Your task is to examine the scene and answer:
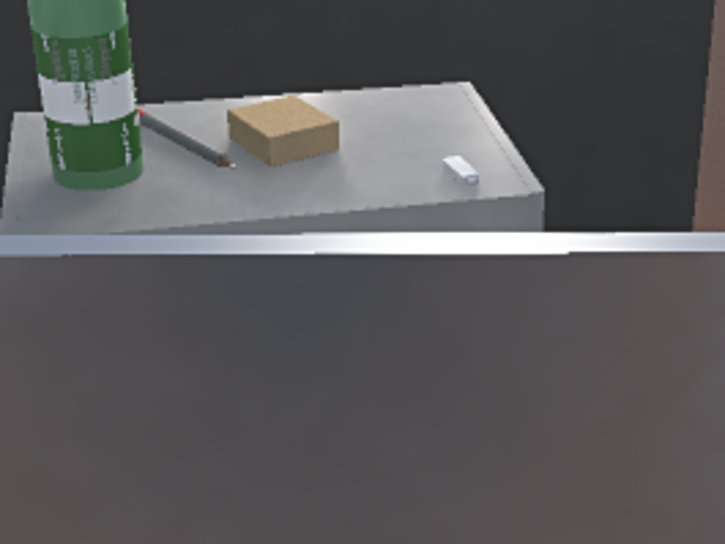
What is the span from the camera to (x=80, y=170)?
1037 mm

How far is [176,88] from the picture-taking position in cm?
171.3

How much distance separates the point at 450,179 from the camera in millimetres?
1049

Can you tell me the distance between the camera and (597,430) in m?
0.682

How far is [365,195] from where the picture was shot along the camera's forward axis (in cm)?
102.6

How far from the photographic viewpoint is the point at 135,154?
1.053 metres

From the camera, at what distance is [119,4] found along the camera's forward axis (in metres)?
1.000

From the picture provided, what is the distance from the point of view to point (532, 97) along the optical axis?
1698 mm

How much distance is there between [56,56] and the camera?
0.998 m
